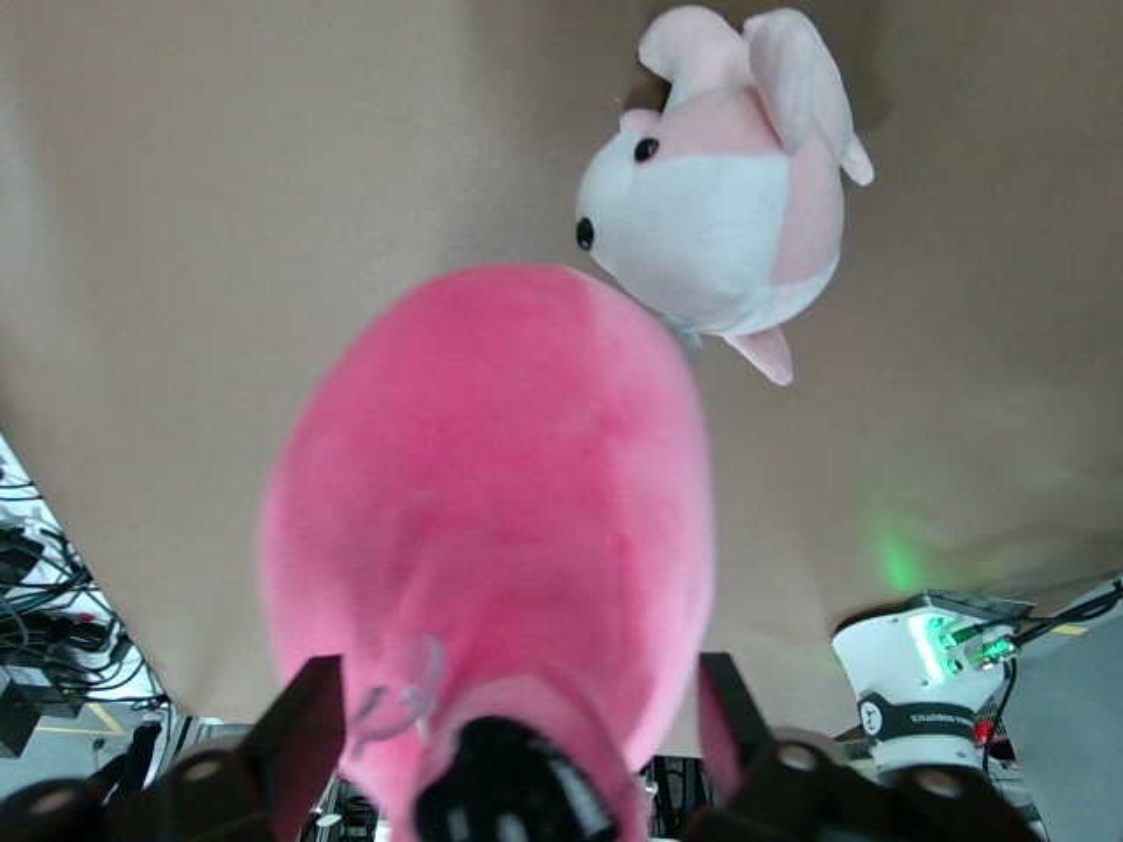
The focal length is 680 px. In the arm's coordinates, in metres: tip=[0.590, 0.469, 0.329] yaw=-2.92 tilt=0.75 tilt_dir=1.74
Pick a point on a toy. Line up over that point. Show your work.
Toy: pixel (500, 527)
Where the gripper would land: (566, 86)
Gap right in the picture ≈ -0.007 m
Gap up in the picture ≈ 0.010 m, after correcting for the viewing angle (in raw pixels, the point is below the landing spot)
Picture right, in the arm's axes = (cos(yaw), sin(yaw)) = (cos(-2.92), sin(-2.92)) = (-0.976, -0.220)
Picture up, in the arm's axes = (-sin(yaw), cos(yaw)) = (0.220, -0.976)
Move = gap right * picture right + gap up * picture up = -0.007 * (-0.976, -0.220) + 0.010 * (0.220, -0.976) = (0.009, -0.008) m
New position = tip + move = (0.590, 0.469) + (0.009, -0.008) = (0.599, 0.461) m
Distance to move = sqrt(0.009^2 + (-0.008)^2) = 0.012 m
Lined up to begin with (within 0.02 m)? 0.012 < 0.02, so yes
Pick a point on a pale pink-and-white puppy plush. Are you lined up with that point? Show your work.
Pale pink-and-white puppy plush: pixel (730, 195)
Where the gripper would land: (566, 86)
Gap right in the picture ≈ 0.065 m
Gap up in the picture ≈ 0.031 m, after correcting for the viewing angle (in raw pixels, the point is below the landing spot)
Picture right, in the arm's axes = (cos(yaw), sin(yaw)) = (cos(-2.92), sin(-2.92)) = (-0.976, -0.220)
Picture up, in the arm's axes = (-sin(yaw), cos(yaw)) = (0.220, -0.976)
Move = gap right * picture right + gap up * picture up = 0.065 * (-0.976, -0.220) + 0.031 * (0.220, -0.976) = (-0.057, -0.045) m
New position = tip + move = (0.590, 0.469) + (-0.057, -0.045) = (0.533, 0.424) m
Distance to move = sqrt((-0.057)^2 + (-0.045)^2) = 0.073 m
Lined up (within 0.02 m)? 0.073 >= 0.02, so no
